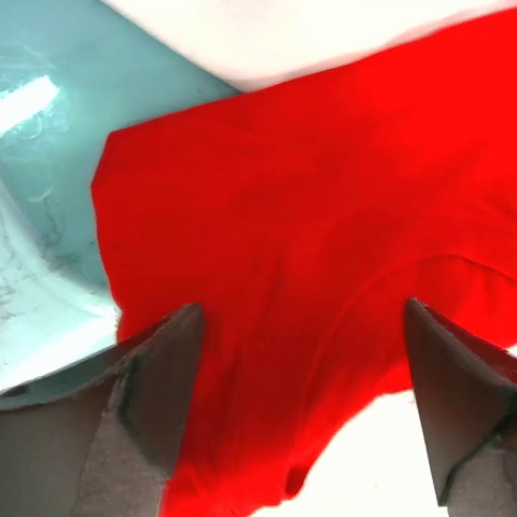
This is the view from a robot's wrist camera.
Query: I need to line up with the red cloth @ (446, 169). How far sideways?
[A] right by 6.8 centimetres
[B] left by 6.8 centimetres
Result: A
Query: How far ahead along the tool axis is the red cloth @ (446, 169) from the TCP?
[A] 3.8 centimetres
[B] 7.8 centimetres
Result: B
